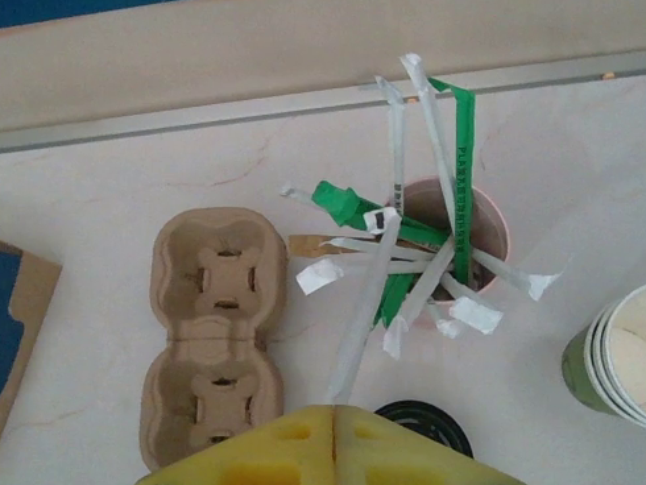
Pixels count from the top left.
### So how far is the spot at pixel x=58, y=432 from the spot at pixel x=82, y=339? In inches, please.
3.4 inches.

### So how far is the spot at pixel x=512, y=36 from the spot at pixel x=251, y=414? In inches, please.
16.7 inches.

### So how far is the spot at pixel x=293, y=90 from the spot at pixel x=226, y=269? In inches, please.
8.9 inches.

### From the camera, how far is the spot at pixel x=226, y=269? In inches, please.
17.9 inches.

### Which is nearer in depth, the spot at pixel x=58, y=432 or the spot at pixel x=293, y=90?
The spot at pixel x=58, y=432.

